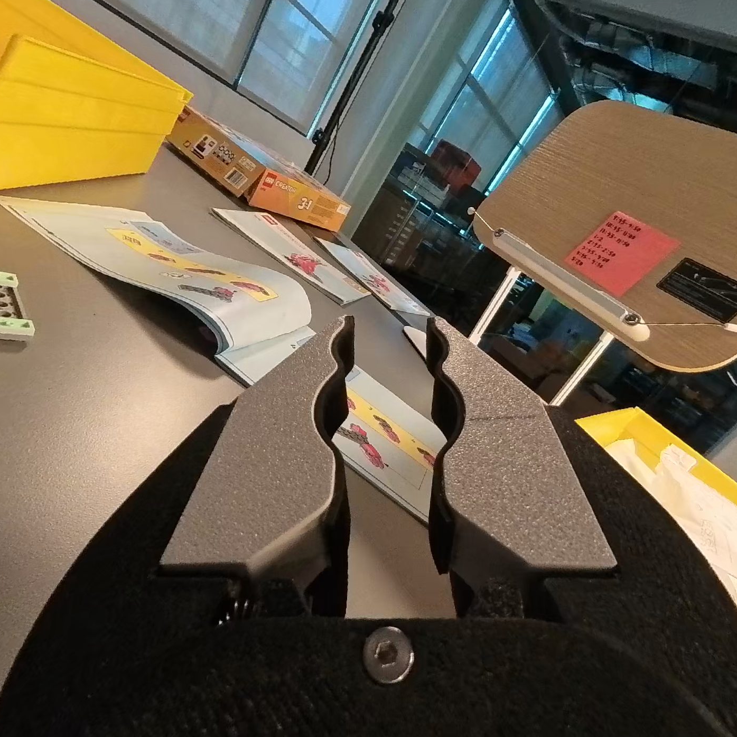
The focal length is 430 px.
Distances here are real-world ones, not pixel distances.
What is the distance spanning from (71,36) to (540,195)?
21.15 inches

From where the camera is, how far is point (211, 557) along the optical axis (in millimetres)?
67

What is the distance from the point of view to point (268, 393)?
0.10m

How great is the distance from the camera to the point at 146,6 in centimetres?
250.6

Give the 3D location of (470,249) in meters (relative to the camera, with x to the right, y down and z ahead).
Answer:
(1.178, -1.346, 4.686)

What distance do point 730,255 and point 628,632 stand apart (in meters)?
0.46

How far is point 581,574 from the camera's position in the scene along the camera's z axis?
0.06 metres

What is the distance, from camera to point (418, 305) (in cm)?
71.5

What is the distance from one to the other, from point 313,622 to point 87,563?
3.8 centimetres

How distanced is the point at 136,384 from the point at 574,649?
0.22 meters

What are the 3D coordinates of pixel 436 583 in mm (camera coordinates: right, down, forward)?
(36, 110, 219)

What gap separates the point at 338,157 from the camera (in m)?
3.65

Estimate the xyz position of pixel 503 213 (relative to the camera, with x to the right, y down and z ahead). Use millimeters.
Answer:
(176, -199, 531)

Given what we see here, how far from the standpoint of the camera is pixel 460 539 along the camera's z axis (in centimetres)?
7.0

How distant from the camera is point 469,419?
0.09 m

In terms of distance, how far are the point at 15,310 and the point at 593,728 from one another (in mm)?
266

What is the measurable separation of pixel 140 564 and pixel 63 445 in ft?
0.45

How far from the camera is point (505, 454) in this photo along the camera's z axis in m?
0.08
